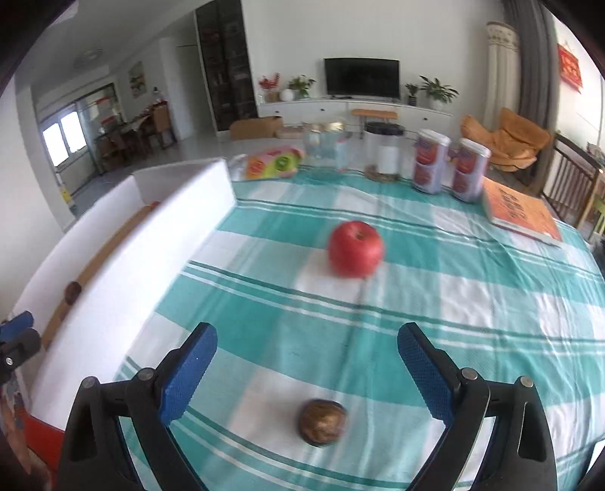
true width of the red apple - 2.6 inches.
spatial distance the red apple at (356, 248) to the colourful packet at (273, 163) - 12.8 inches.
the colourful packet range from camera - 18.6 inches.
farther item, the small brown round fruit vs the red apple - The red apple.
